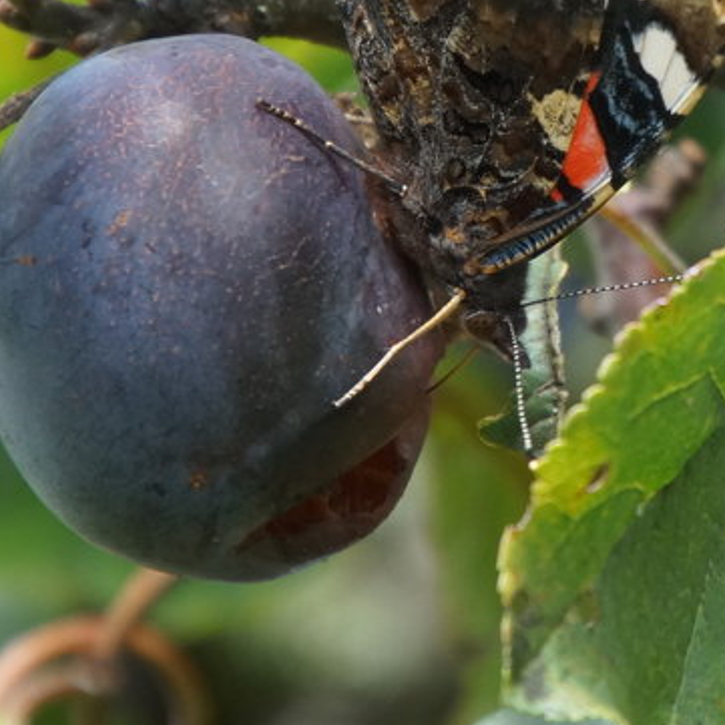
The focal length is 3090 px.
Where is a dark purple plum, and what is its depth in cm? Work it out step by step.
Location: (195, 312)
Edge pixels: (111, 51), (276, 573)
Size in pixels = √((276 − 111)² + (573 − 51)²) = 547 px
Real size ≈ 3.5 cm
Distance from the camera = focal length × real size ÷ size in pixels = 3090 × 3.5 ÷ 547 = 19.8 cm
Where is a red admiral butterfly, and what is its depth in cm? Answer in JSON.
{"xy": [521, 45], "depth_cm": 21.9}
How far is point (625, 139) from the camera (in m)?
0.22
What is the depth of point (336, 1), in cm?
22.5
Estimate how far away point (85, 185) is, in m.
0.20
